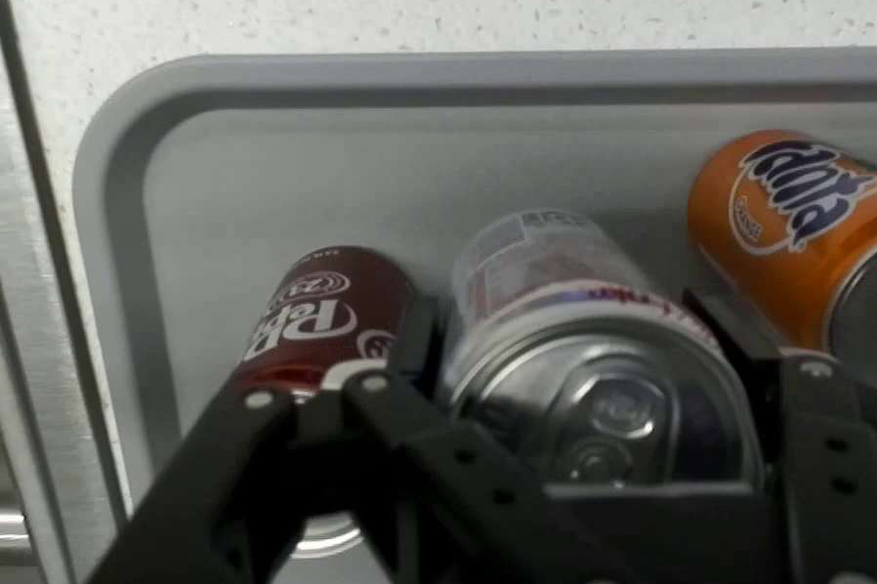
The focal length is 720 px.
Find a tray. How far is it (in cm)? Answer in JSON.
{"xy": [263, 157], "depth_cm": 26.7}
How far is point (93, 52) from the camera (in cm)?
25.6
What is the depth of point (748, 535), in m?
0.09
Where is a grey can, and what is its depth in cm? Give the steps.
Position in the image: (589, 372)
Edge pixels: (451, 342), (719, 349)
Span in the image = √((719 − 451)² + (349 − 342)²) = 268 px
Real span ≈ 4.6 cm
Depth = focal length × real span ÷ span in the image = 720 × 4.6 ÷ 268 = 12.4 cm
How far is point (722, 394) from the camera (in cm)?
12.2
